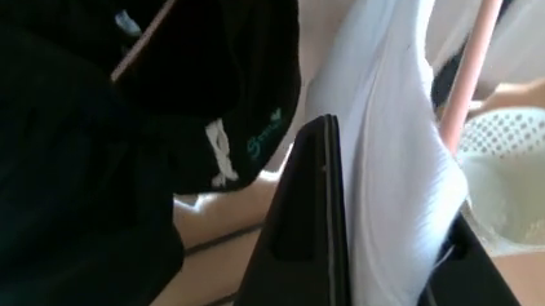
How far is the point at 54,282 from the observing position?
317mm

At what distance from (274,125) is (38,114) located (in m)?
0.474

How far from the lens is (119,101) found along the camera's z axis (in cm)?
26.8

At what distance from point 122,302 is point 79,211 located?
0.555 ft

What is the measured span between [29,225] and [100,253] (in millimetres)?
83

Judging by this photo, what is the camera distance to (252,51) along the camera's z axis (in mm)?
483

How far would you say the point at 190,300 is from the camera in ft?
3.773

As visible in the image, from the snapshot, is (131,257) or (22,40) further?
(131,257)

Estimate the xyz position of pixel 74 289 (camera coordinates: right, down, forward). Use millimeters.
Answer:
(-155, 109, 347)

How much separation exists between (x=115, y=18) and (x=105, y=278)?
22.0cm

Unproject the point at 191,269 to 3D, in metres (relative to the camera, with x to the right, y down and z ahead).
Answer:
(-0.218, 0.322, 1.182)

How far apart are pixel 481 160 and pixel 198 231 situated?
86.5cm

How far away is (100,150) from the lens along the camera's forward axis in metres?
0.286

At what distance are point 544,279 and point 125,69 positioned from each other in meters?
1.370

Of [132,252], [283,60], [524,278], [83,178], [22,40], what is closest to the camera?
[22,40]

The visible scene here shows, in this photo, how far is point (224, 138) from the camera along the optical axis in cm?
41.2

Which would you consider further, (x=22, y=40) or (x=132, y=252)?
(x=132, y=252)

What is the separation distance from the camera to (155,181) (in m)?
0.349

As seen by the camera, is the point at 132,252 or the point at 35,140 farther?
the point at 132,252

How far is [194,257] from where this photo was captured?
3.917 ft

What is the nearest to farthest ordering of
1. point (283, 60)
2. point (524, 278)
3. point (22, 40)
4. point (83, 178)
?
point (22, 40) < point (83, 178) < point (283, 60) < point (524, 278)

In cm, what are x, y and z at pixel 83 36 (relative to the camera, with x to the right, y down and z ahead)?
(-12.4, -7.7, 29.0)

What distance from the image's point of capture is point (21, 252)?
0.279 m
